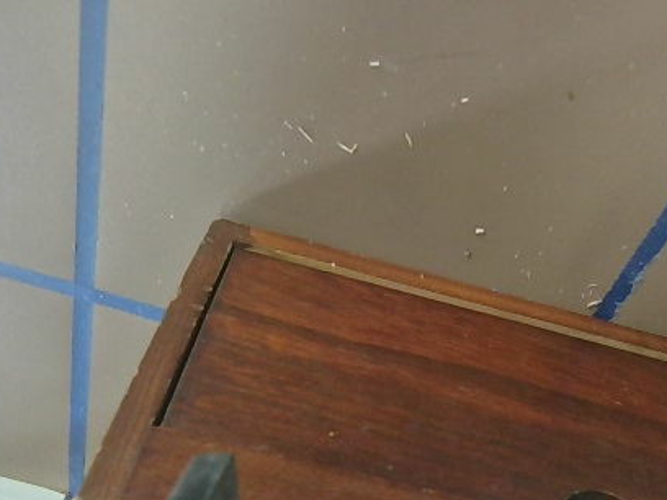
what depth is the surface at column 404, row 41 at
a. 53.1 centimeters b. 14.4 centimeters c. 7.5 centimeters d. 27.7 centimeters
d.
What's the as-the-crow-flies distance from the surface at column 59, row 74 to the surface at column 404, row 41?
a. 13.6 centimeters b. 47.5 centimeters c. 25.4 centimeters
a.
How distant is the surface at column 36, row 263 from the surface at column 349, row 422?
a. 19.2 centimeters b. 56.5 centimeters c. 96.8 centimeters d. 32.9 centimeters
a.
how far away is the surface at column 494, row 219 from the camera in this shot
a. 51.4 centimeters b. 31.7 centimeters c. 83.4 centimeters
b.
